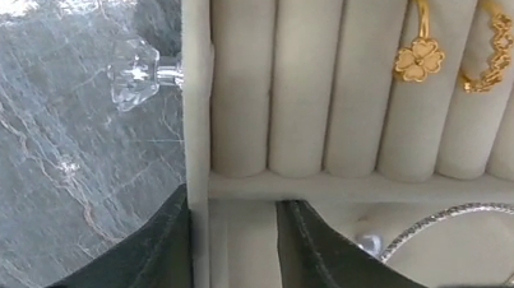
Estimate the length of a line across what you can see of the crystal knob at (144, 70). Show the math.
True size ≈ 1.6 cm
Edges: (140, 38), (149, 97)
Size in pixels = √((149 − 140)² + (97 − 38)²) = 60 px
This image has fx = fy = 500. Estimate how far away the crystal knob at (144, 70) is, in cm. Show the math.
Distance from the camera = focal length × true size / size in pixels = 500 × 1.6 / 60 = 13.3 cm
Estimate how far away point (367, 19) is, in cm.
11.1
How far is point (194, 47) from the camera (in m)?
0.105
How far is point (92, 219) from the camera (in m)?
0.160
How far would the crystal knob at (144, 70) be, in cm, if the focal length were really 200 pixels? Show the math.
Distance from the camera = focal length × true size / size in pixels = 200 × 1.6 / 60 = 5.3 cm
